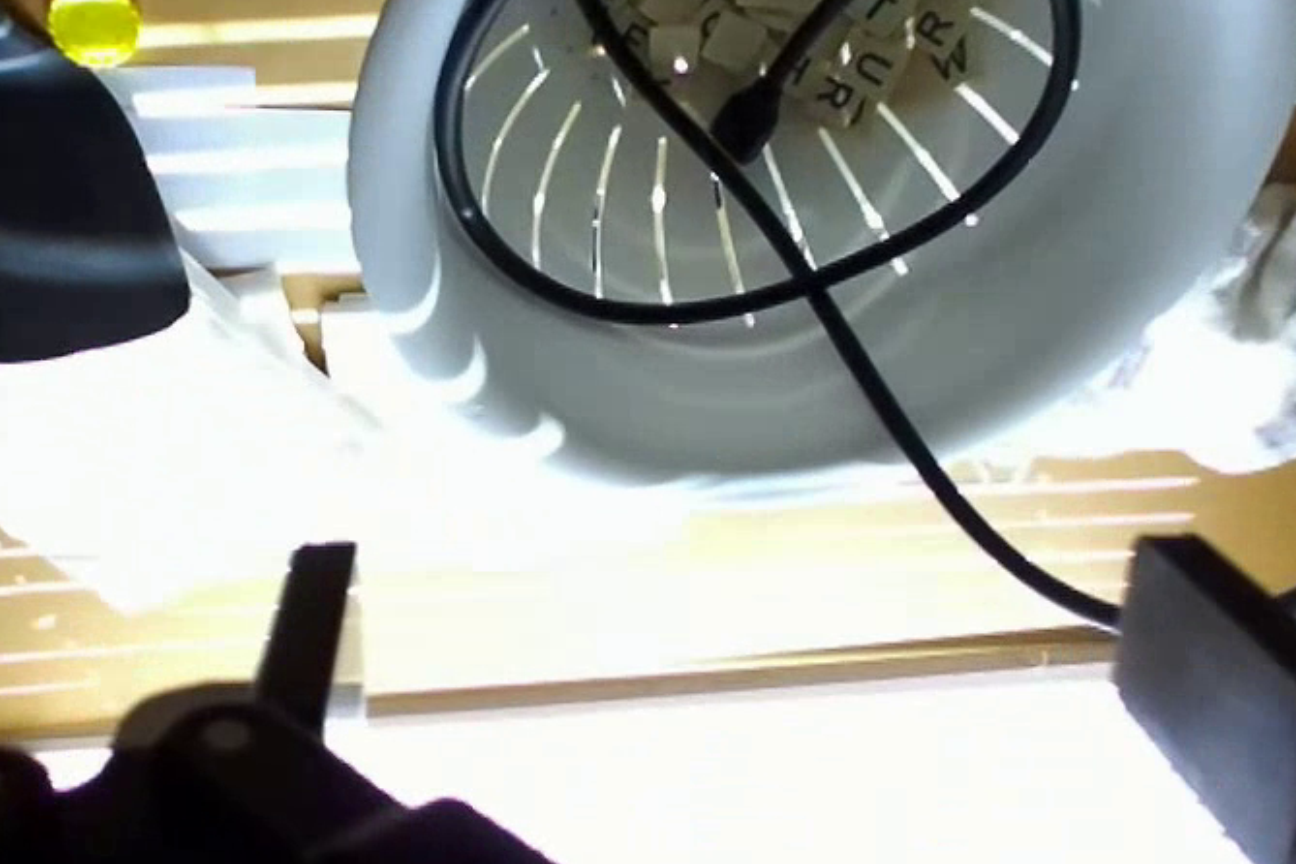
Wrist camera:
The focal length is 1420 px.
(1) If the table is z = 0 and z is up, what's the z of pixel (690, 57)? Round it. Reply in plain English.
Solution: It's 1 inch up.
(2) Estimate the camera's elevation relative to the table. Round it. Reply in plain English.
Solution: The camera is at 19 inches.
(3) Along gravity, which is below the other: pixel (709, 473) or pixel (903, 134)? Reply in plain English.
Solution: It's pixel (903, 134).
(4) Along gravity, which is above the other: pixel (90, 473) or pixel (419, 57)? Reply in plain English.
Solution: It's pixel (419, 57).
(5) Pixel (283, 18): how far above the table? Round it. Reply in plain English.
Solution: Its height is 0 inches.
